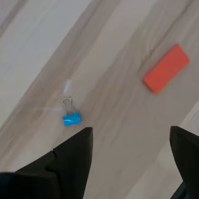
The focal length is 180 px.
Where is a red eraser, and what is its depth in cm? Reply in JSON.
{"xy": [166, 67], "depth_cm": 16.6}
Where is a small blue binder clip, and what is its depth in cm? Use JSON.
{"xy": [71, 117], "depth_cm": 16.0}
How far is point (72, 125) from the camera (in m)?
0.165
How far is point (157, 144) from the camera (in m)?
0.180
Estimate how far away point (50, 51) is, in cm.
15.4
